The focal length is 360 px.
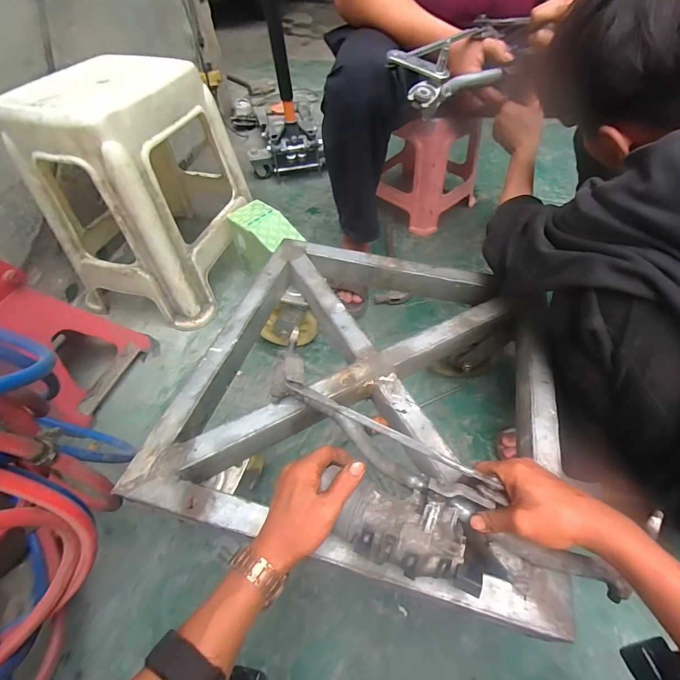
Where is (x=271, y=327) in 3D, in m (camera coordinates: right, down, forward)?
(-0.148, -0.029, 0.799)

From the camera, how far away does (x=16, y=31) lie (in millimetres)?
722

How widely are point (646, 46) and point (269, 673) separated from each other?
84.4 cm

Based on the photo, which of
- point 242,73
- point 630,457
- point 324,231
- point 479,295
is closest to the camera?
point 630,457

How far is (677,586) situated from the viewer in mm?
258

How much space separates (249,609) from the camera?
0.311 m

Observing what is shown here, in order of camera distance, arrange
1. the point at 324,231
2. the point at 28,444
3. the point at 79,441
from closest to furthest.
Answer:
the point at 28,444, the point at 79,441, the point at 324,231

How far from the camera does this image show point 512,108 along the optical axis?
58.6 cm

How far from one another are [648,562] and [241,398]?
0.685m

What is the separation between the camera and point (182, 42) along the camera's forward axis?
1.248m

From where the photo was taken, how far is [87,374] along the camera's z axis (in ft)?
2.589

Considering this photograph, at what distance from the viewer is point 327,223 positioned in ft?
3.796

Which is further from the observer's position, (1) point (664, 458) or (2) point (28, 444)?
(1) point (664, 458)

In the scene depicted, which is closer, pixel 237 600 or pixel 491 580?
pixel 237 600

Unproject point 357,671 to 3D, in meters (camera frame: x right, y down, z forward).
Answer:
(0.025, 0.447, 0.498)

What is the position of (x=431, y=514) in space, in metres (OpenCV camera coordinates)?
(0.090, 0.170, 0.351)

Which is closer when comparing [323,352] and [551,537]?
[551,537]

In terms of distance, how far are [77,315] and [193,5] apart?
1246 millimetres

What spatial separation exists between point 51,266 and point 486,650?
1.132 meters

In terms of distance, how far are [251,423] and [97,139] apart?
1.858 feet

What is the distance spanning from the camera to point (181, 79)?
74.1 cm

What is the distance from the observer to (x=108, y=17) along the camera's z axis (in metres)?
1.005

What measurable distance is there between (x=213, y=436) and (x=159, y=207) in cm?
51.5
